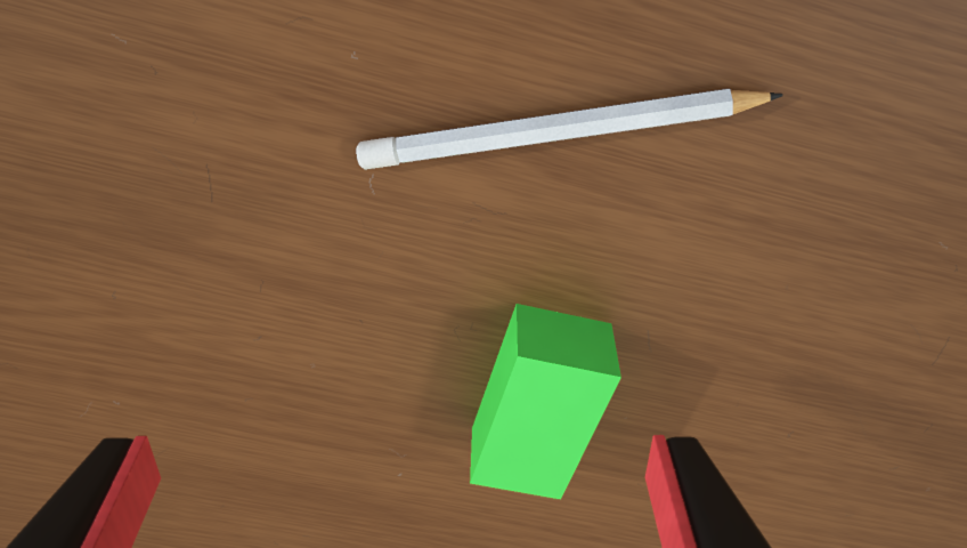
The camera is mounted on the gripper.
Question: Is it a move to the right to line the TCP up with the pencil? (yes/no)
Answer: Yes.

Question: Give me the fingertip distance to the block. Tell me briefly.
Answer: Roughly 10.6 centimeters.

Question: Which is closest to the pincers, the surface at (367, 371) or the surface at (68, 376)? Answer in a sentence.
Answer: That would be the surface at (367, 371).

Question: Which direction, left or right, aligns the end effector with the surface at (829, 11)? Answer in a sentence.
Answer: I'm going with right.

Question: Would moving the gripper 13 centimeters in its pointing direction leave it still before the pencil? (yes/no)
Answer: No.

